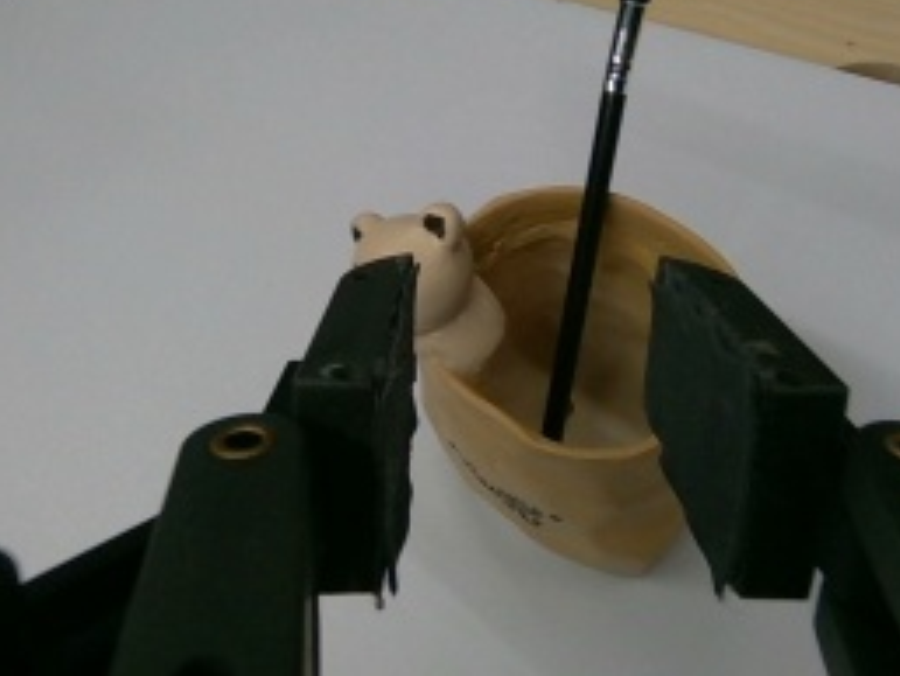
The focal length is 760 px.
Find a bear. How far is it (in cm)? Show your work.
Pixel: (457, 309)
Edges: (398, 217), (467, 374)
Span in pixels = √((467 - 398)² + (374 - 217)²) = 171 px
True span ≈ 3.8 cm
Distance = focal length · true span / span in pixels = 760 · 3.8 / 171 = 16.9 cm
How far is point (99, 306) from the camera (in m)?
0.317
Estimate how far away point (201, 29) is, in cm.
44.0
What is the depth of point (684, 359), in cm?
8.8
